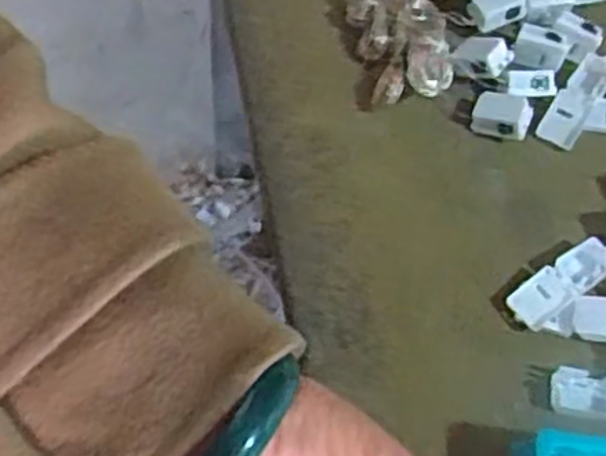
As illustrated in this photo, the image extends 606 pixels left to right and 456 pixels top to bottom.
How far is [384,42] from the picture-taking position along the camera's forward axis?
0.43 m

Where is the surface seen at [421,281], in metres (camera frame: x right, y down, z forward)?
(0.054, 0.024, 0.385)

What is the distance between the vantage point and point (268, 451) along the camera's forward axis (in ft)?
0.79

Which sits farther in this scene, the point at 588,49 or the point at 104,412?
the point at 588,49

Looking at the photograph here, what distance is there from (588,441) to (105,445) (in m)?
0.18

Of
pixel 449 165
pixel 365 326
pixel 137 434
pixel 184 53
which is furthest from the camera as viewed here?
pixel 184 53

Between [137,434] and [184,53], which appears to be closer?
[137,434]

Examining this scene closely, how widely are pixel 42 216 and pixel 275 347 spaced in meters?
0.08

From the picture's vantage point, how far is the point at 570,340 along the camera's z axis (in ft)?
1.23

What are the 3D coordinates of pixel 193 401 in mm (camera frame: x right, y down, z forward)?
(-31, 49, 242)

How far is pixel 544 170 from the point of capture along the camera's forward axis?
16.35 inches

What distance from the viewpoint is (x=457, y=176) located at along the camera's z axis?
409 millimetres

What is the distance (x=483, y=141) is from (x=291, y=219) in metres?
0.10

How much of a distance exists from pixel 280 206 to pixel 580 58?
17.5 centimetres

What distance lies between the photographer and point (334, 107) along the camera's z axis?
0.42 metres

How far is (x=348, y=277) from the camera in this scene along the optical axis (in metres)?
0.38

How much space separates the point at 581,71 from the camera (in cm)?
43.0

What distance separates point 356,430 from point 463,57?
23.6 cm

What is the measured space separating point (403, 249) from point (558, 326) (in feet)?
0.25

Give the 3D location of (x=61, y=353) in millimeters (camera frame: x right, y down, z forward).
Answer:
(-70, 36, 248)

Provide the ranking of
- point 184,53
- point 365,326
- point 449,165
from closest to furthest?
point 365,326 < point 449,165 < point 184,53

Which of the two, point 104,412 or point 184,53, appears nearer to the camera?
point 104,412

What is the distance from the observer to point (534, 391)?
0.36m
